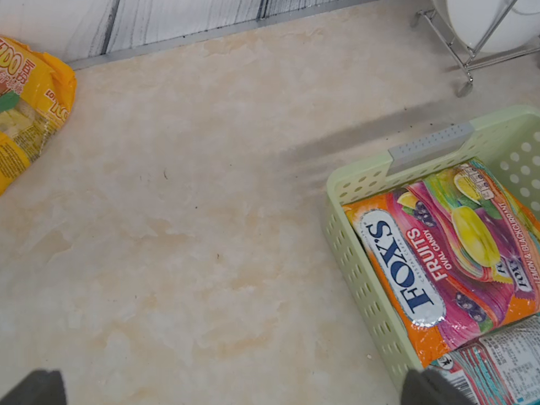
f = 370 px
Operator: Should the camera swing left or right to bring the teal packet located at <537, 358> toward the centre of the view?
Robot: right
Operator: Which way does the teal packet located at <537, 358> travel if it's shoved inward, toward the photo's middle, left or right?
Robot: left
